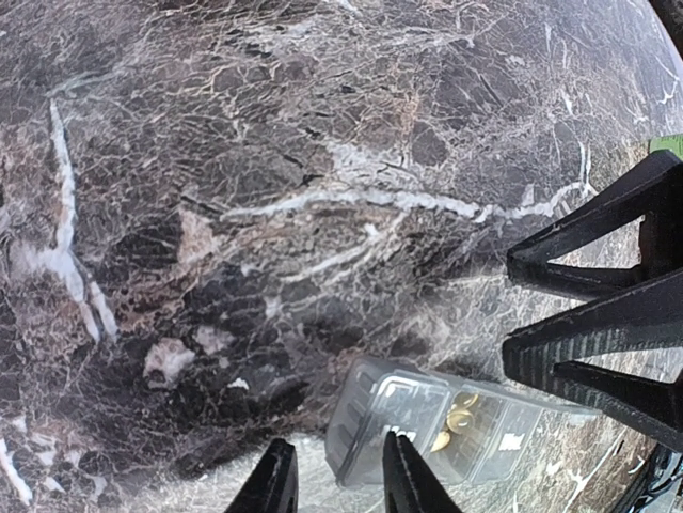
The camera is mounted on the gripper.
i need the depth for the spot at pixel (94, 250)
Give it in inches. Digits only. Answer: 3.4
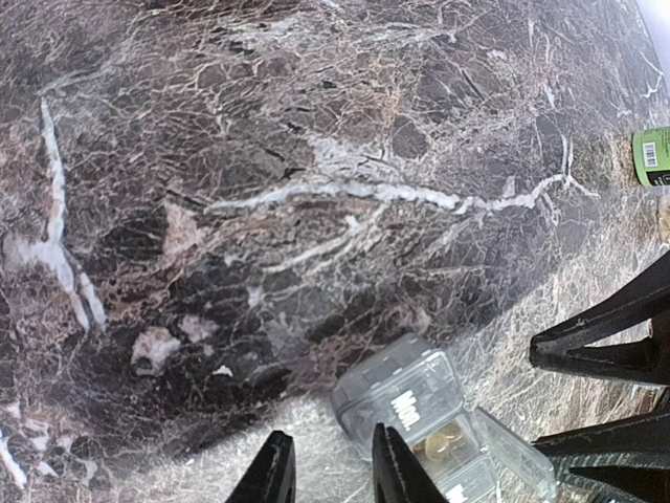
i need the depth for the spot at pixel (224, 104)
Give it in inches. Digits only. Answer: 4.0
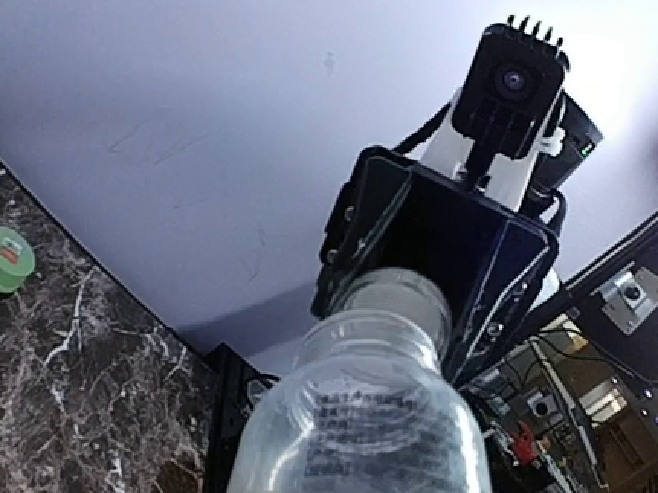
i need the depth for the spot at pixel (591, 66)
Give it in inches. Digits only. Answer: 25.5
